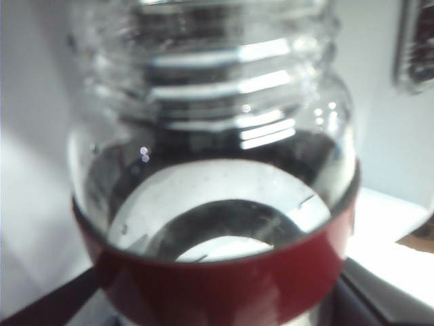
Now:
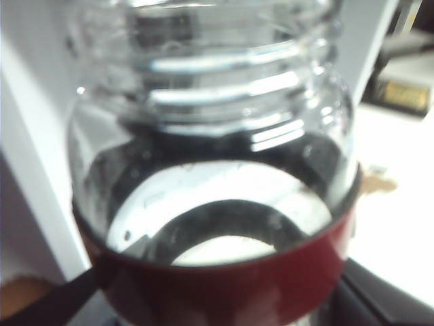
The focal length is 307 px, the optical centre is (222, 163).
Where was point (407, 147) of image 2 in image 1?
out of view
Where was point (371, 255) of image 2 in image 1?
out of view
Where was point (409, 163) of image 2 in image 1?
out of view
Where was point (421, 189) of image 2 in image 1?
out of view
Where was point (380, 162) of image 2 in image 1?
out of view
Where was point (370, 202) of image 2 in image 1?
out of view
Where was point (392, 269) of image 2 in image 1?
out of view
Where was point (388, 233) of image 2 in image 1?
out of view
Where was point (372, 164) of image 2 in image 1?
out of view
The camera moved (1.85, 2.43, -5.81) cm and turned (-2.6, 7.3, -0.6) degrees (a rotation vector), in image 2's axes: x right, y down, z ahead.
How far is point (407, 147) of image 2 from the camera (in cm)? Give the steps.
Match in image 1: out of view, so can't triangulate
Depth ≈ 36.3 cm
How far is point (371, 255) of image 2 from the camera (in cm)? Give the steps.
Match in image 1: out of view, so can't triangulate
Depth ≈ 26.0 cm
